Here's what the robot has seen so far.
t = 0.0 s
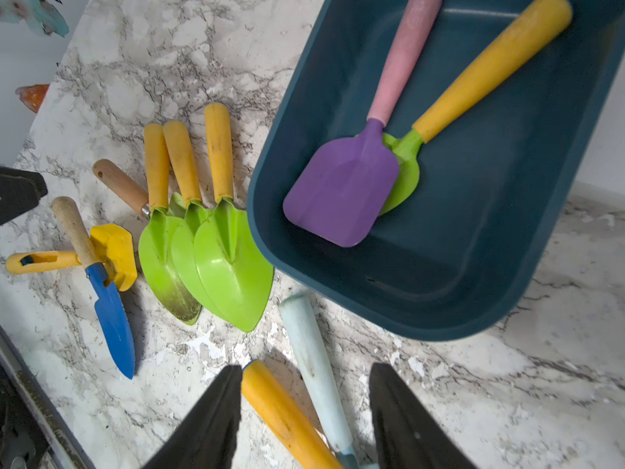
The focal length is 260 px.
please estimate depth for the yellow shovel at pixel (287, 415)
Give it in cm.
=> 18.8 centimeters.
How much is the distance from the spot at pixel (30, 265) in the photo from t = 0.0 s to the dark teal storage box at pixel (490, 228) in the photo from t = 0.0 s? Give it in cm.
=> 47.9 centimeters.
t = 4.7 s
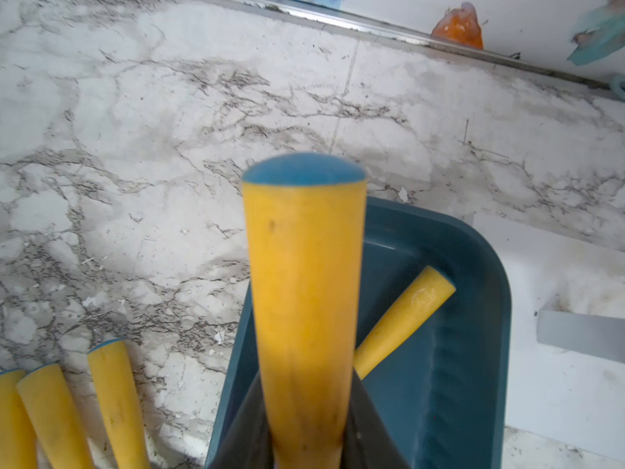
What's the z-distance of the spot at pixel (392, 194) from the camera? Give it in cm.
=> 24.8 centimeters.
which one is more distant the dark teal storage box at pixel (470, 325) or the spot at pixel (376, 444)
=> The dark teal storage box at pixel (470, 325).
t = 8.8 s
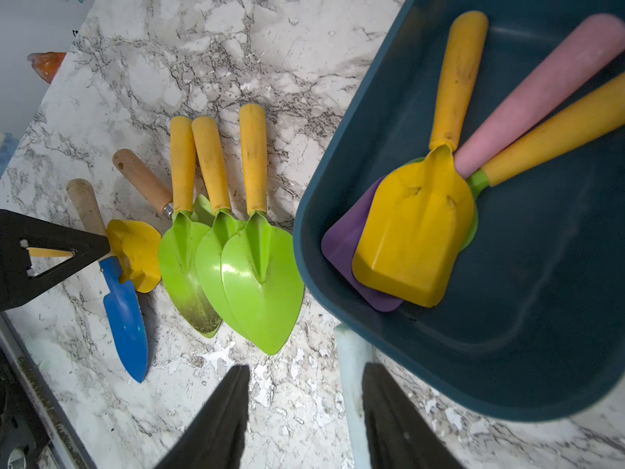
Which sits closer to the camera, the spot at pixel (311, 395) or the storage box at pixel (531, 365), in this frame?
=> The storage box at pixel (531, 365).
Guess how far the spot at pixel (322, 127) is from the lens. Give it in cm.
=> 24.3 centimeters.
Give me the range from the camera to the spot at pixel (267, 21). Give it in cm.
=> 28.0 centimeters.
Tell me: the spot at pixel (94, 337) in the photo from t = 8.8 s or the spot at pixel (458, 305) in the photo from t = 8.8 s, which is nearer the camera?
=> The spot at pixel (458, 305) in the photo from t = 8.8 s.
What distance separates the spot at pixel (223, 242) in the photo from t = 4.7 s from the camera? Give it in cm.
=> 23.4 centimeters.
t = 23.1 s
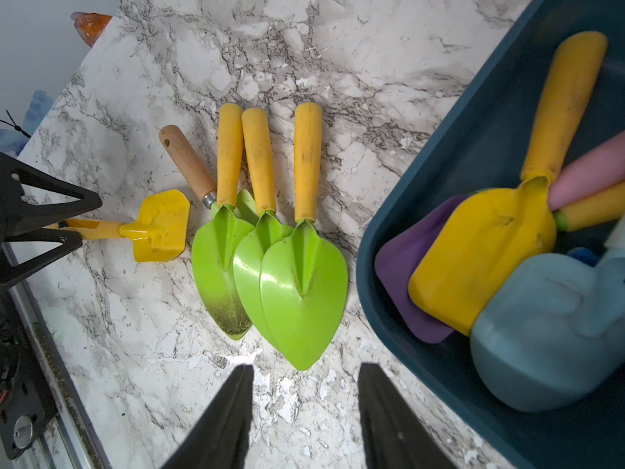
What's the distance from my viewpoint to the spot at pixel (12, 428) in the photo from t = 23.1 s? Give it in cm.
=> 27.0 centimeters.
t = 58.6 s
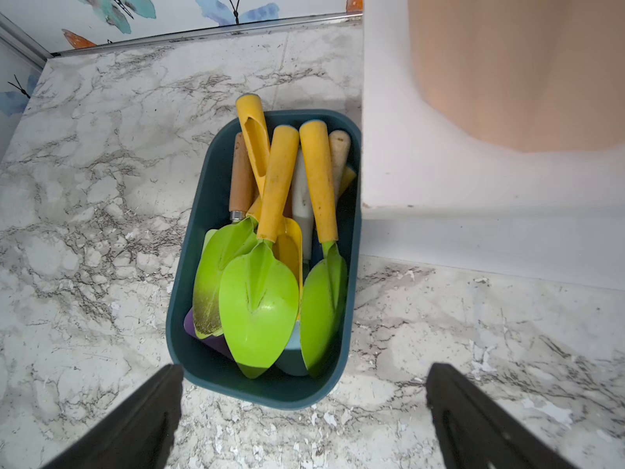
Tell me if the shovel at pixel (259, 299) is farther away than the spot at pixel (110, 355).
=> No.
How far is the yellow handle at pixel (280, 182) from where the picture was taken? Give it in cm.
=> 23.0 centimeters.
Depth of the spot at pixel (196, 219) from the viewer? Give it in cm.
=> 25.1 centimeters.
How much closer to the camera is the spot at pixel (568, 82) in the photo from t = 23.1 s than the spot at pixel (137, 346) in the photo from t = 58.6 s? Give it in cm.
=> 12.9 centimeters.
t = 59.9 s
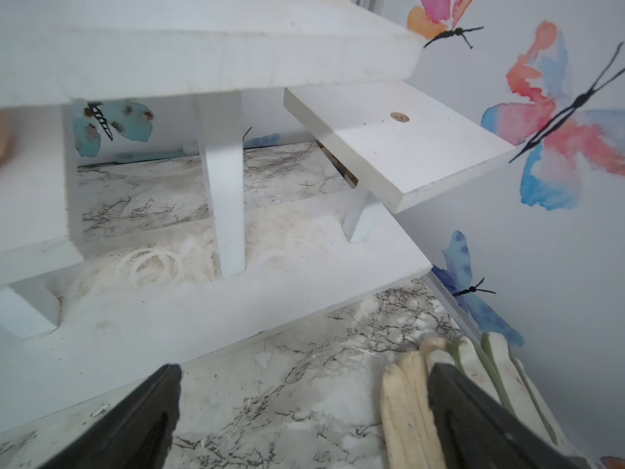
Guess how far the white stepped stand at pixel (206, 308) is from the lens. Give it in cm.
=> 24.4 centimeters.
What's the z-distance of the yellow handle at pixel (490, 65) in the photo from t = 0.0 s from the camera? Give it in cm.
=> 17.4 centimeters.
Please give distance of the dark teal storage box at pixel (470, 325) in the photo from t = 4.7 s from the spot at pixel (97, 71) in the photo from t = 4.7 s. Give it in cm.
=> 40.2 centimeters.
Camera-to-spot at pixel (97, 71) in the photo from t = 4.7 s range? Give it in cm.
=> 25.7 centimeters.
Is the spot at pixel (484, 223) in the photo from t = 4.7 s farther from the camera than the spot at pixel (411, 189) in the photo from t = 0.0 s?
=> Yes.
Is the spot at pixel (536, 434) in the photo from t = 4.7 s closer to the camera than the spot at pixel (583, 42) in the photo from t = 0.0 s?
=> No.
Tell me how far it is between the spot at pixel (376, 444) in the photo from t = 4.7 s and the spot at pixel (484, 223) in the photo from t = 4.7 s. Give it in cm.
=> 22.1 centimeters.
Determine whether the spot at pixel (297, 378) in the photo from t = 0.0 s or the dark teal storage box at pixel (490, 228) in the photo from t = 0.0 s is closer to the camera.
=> The dark teal storage box at pixel (490, 228) in the photo from t = 0.0 s.
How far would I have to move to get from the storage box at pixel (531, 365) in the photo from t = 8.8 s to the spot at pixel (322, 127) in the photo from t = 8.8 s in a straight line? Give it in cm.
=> 21.4 centimeters.
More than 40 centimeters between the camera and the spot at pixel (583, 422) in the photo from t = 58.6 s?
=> No.
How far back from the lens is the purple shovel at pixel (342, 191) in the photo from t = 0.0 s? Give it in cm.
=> 20.4 centimeters.
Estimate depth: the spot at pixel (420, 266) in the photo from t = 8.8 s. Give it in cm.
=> 17.8 centimeters.
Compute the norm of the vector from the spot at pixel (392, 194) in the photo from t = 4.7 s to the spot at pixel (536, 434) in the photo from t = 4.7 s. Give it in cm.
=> 20.3 centimeters.
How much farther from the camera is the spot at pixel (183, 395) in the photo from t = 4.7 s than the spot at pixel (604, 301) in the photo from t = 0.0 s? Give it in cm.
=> 4.4 centimeters.
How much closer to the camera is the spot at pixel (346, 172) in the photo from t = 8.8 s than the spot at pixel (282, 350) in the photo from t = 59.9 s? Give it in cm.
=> 6.0 centimeters.
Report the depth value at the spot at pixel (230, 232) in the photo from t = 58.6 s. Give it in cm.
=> 24.2 centimeters.
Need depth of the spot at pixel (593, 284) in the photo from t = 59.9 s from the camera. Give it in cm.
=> 26.4 centimeters.
